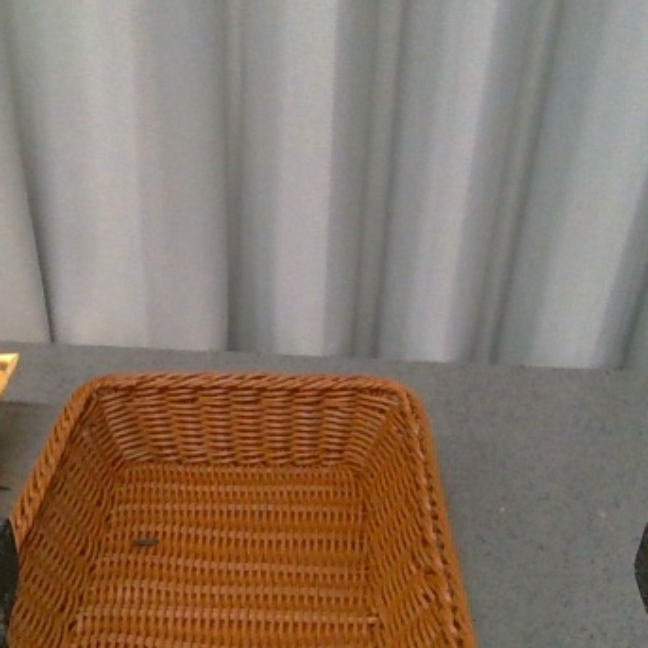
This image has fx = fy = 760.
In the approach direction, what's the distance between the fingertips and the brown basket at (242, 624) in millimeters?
217 millimeters.
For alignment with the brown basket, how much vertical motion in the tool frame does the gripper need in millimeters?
266 millimeters down.
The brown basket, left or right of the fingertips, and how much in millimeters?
13 millimeters left.
